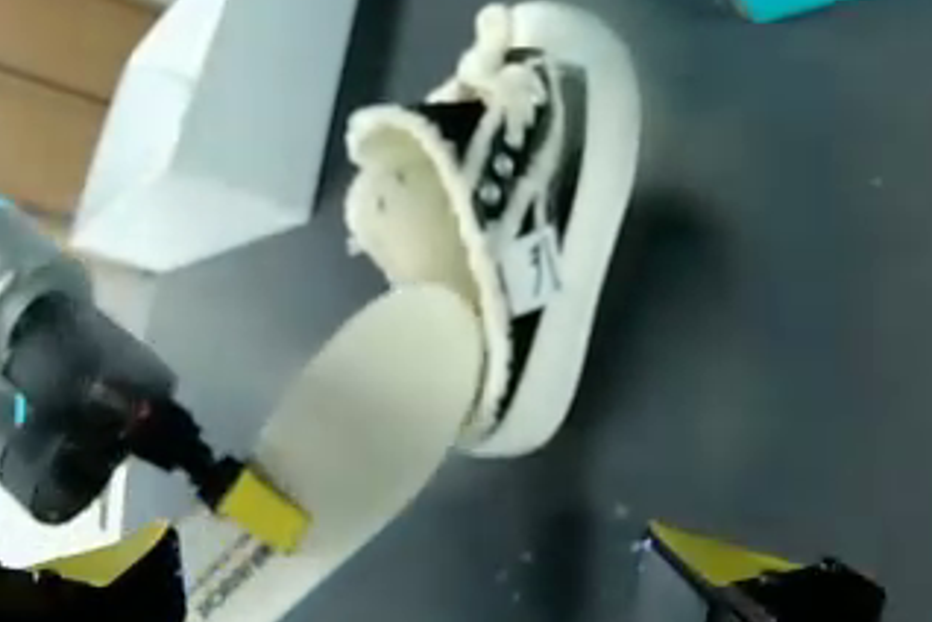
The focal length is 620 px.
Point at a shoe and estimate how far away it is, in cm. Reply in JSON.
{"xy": [487, 195], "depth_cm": 26.6}
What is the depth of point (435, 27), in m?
0.484
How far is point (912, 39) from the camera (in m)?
0.201
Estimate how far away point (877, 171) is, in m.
0.213
